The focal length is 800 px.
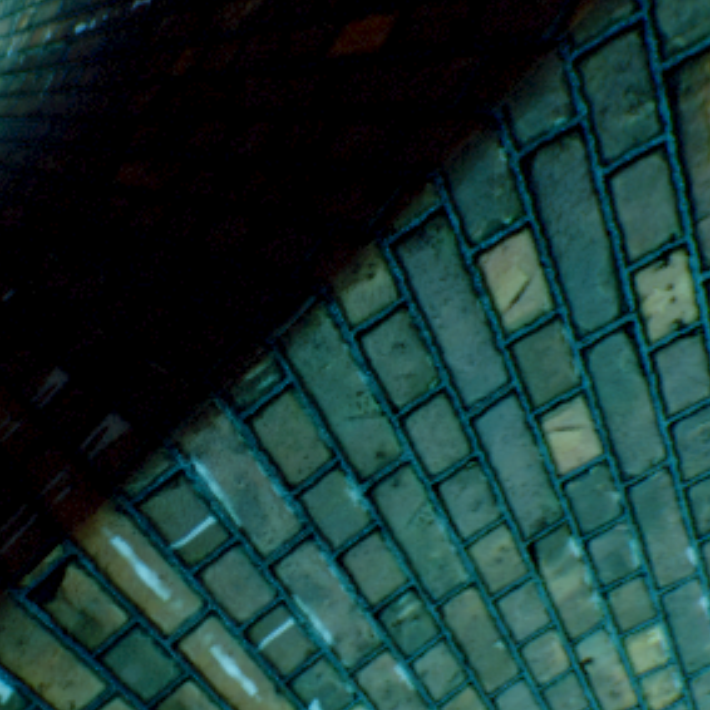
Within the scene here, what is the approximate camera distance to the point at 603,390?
1.34 m

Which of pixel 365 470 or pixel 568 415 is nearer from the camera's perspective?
pixel 365 470

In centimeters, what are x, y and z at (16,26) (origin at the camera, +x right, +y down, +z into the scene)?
(-138, -132, 324)

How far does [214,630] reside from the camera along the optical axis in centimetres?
116

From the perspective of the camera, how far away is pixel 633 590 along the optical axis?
160 centimetres

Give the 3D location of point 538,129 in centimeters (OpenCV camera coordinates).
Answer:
(21, -27, 110)

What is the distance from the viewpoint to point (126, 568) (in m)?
1.04

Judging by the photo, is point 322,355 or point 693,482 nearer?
point 322,355

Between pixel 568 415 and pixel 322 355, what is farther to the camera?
pixel 568 415

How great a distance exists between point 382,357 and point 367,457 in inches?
6.2

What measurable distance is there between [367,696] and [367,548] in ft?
1.06

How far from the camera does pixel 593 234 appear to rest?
120 cm

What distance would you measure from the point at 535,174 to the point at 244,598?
0.70m

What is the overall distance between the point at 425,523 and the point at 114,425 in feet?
1.71

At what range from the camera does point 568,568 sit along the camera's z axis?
150 centimetres

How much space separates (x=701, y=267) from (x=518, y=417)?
1.03 ft

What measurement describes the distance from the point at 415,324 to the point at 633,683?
41.9 inches

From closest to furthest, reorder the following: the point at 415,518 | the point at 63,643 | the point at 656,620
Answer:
1. the point at 63,643
2. the point at 415,518
3. the point at 656,620

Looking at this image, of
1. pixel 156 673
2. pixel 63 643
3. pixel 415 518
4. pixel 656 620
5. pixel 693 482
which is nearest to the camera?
pixel 63 643

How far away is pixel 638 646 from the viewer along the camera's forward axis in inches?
66.6

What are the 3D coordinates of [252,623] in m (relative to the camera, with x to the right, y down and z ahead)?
(-0.16, 0.42, 1.19)

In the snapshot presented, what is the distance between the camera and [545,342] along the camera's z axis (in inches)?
49.5

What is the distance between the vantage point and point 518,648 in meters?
1.54
